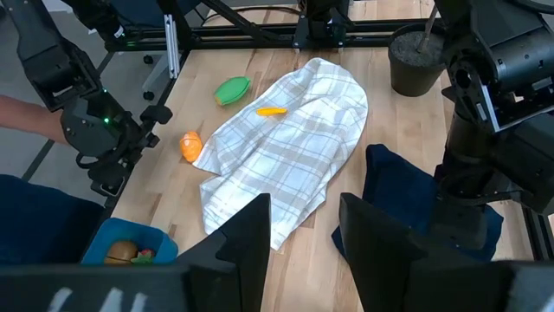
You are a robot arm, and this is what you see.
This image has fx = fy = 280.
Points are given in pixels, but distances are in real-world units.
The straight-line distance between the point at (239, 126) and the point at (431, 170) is 38.7 cm.
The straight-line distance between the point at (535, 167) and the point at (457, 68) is 11.0 cm.
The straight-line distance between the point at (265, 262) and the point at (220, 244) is 2.9 cm.
